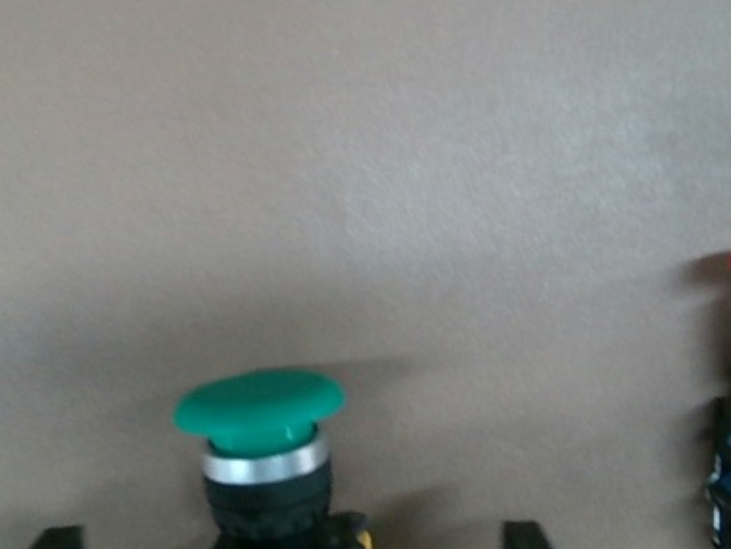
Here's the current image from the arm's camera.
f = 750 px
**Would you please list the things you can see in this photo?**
I can see a green mushroom-shaped push button with a silver ring and black base, two dark gripper tips at the bottom edge, a partly visible dark object with a bit of red above it at the right edge, and a plain surface behind them.

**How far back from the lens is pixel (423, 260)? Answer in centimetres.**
18.6

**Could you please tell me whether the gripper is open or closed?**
It appears open.

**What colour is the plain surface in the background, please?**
The surface is a greyish-brown colour.

